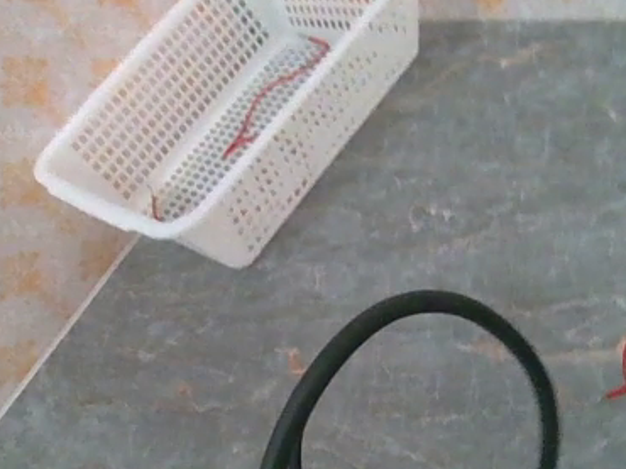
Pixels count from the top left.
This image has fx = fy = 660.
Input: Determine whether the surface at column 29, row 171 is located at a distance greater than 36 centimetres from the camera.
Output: yes
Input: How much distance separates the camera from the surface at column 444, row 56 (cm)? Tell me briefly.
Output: 62.9 centimetres or so.
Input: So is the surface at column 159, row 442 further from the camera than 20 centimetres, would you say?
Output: yes
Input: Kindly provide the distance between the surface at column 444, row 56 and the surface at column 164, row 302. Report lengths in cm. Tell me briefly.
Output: I'd say 33.8 centimetres.
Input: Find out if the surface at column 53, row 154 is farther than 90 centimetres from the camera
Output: no
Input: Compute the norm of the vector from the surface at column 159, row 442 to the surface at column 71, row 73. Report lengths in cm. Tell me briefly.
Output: Approximately 38.0 centimetres.
